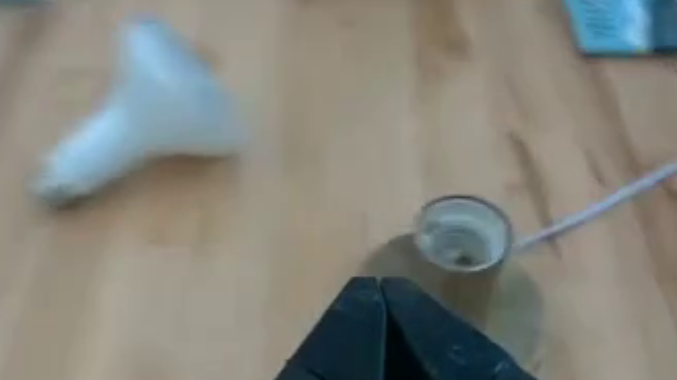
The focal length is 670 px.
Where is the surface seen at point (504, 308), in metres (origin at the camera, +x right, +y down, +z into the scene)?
(0.080, 0.057, 0.323)

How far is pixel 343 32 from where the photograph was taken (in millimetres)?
490

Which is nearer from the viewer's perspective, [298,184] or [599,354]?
[599,354]

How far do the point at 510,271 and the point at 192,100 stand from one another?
0.661ft

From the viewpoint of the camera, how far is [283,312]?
33.8cm

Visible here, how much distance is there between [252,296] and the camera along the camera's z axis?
0.345m

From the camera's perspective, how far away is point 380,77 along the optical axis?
0.457m

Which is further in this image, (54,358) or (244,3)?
(244,3)

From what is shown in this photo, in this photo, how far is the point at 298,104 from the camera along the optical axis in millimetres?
441

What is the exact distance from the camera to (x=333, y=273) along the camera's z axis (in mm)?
355

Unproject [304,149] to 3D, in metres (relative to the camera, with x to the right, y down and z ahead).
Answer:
(-0.021, -0.025, 0.414)

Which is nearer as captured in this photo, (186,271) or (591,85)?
(186,271)

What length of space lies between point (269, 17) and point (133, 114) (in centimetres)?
16.1

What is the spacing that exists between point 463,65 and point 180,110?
19.9cm

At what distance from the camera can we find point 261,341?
12.85 inches

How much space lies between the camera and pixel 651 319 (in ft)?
1.097

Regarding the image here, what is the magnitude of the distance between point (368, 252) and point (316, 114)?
11.4 centimetres

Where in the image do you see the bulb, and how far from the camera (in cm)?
[141, 124], 38.7 cm
